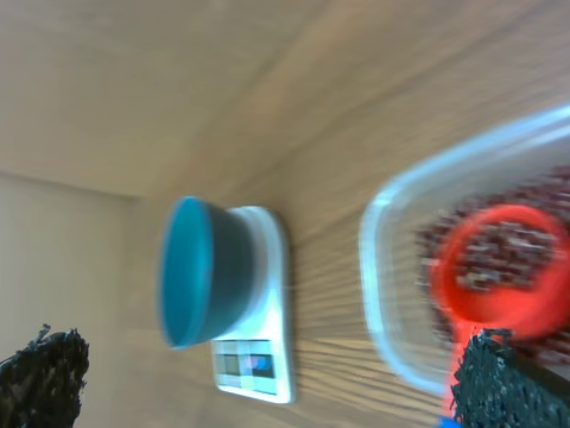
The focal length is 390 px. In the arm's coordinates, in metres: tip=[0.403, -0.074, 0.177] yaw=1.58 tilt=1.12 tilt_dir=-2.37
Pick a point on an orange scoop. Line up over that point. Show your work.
Orange scoop: at (532, 313)
Where the gripper would land: (533, 340)
Offset right in the picture ~ 0.007 m
Offset up in the picture ~ 0.012 m
Picture right, in the arm's axes = (cos(yaw), sin(yaw)) = (cos(1.58), sin(1.58)) = (-0.009, 1.000)
Picture up, in the arm's axes = (-sin(yaw), cos(yaw)) = (-1.000, -0.009)
Move = offset right * picture right + offset up * picture up = 0.007 * (-0.009, 1.000) + 0.012 * (-1.000, -0.009) = (-0.012, 0.007) m
Target = tip + move = (0.403, -0.074) + (-0.012, 0.007) = (0.391, -0.067) m
Length of the move = sqrt((-0.012)**2 + 0.007**2) = 0.014 m
Lined up to begin with (within 0.02 m)? 0.014 < 0.02, so yes
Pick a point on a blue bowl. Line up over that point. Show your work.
Blue bowl: at (210, 237)
Where the gripper would land: (533, 340)
Offset right in the picture ~ -0.250 m
Offset up in the picture ~ 0.086 m
Picture right, in the arm's axes = (cos(yaw), sin(yaw)) = (cos(1.58), sin(1.58)) = (-0.009, 1.000)
Picture up, in the arm's axes = (-sin(yaw), cos(yaw)) = (-1.000, -0.009)
Move = offset right * picture right + offset up * picture up = -0.250 * (-0.009, 1.000) + 0.086 * (-1.000, -0.009) = (-0.084, -0.251) m
Target = tip + move = (0.403, -0.074) + (-0.084, -0.251) = (0.319, -0.325) m
Length of the move = sqrt((-0.084)**2 + (-0.251)**2) = 0.265 m
Lined up to begin with (within 0.02 m)? 0.265 >= 0.02, so no
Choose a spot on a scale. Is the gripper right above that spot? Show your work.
Scale: at (252, 362)
Where the gripper would land: (533, 340)
Offset right in the picture ~ -0.311 m
Offset up in the picture ~ -0.035 m
Picture right, in the arm's axes = (cos(yaw), sin(yaw)) = (cos(1.58), sin(1.58)) = (-0.009, 1.000)
Picture up, in the arm's axes = (-sin(yaw), cos(yaw)) = (-1.000, -0.009)
Move = offset right * picture right + offset up * picture up = -0.311 * (-0.009, 1.000) + (-0.035) * (-1.000, -0.009) = (0.038, -0.311) m
Target = tip + move = (0.403, -0.074) + (0.038, -0.311) = (0.441, -0.385) m
Length of the move = sqrt(0.038**2 + (-0.311)**2) = 0.313 m
Lined up (within 0.02 m)? 0.313 >= 0.02, so no
